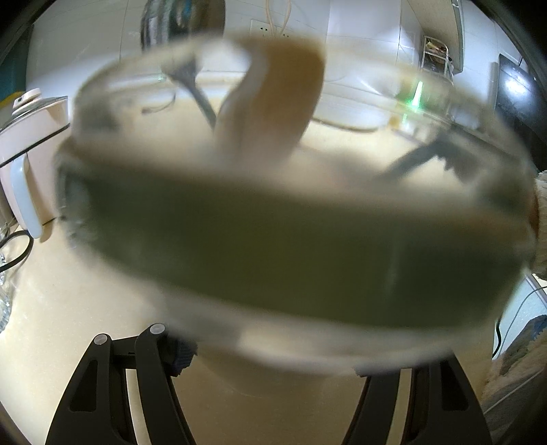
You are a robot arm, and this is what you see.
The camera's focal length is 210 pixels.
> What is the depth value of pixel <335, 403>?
around 0.096 meters
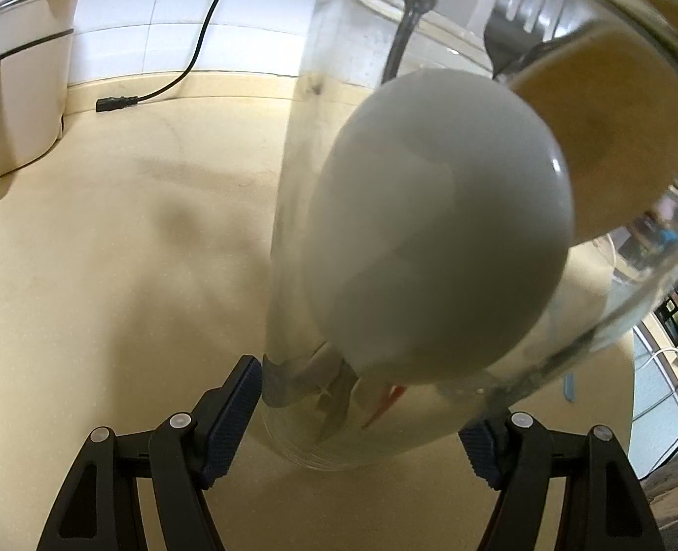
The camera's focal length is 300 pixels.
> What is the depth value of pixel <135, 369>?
around 0.115 meters
